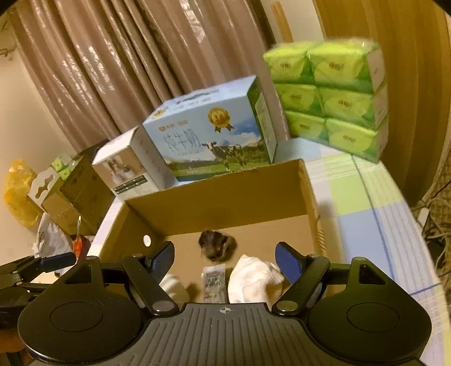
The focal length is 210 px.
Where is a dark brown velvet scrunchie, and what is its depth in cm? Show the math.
Position in the image: (216, 247)
Endpoints: (198, 240), (234, 253)
Size in the image = √((234 - 198)² + (253 - 240)²) = 38 px
Actual size ≈ 6.9 cm
Depth = focal length · actual size / size in the image = 210 · 6.9 / 38 = 38.1 cm
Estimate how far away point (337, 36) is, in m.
0.327
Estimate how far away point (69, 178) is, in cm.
97.7
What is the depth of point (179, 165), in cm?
53.9
